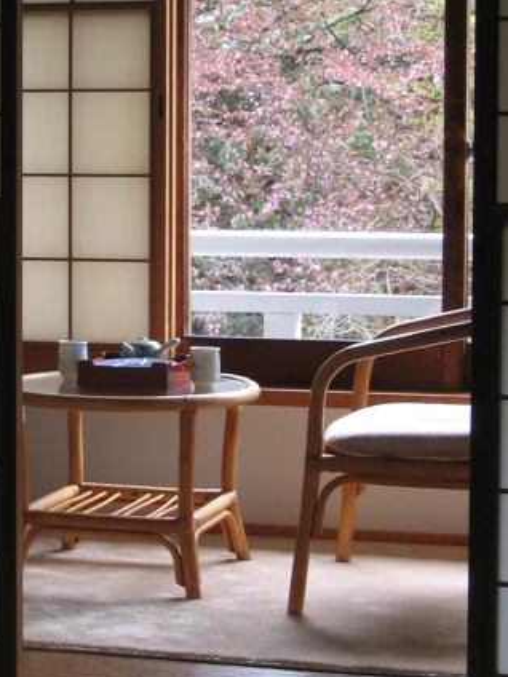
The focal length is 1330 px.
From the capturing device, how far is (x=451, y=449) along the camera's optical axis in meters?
3.44

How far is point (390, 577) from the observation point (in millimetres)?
3963

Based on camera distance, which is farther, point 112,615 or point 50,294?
point 50,294

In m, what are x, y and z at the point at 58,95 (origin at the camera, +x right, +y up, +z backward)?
(-0.68, 0.84, -4.55)

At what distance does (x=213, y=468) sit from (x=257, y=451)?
0.56 ft

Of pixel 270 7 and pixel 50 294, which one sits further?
pixel 270 7

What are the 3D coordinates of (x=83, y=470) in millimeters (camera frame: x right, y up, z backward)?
(-590, -456, -4616)

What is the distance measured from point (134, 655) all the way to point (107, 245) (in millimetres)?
1767

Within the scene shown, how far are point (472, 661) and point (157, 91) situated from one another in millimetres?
2409

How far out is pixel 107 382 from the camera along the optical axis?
3762 millimetres

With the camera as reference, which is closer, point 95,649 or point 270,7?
point 95,649

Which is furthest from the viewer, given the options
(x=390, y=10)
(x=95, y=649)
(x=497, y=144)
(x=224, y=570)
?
(x=390, y=10)

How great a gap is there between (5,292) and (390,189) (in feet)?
13.9

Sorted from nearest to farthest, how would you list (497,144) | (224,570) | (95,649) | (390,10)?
1. (497,144)
2. (95,649)
3. (224,570)
4. (390,10)

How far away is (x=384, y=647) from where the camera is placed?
3.30 meters

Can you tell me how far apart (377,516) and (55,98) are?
180 cm

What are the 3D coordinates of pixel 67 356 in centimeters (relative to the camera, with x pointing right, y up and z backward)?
(-55, -5, -389)

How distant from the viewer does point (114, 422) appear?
15.1 ft

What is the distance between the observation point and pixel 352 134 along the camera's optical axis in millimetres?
6776

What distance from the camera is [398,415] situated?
3.70 m

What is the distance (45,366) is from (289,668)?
71.3 inches

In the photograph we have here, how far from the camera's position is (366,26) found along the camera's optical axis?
6.66 metres

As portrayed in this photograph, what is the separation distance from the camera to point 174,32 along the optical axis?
4482 mm
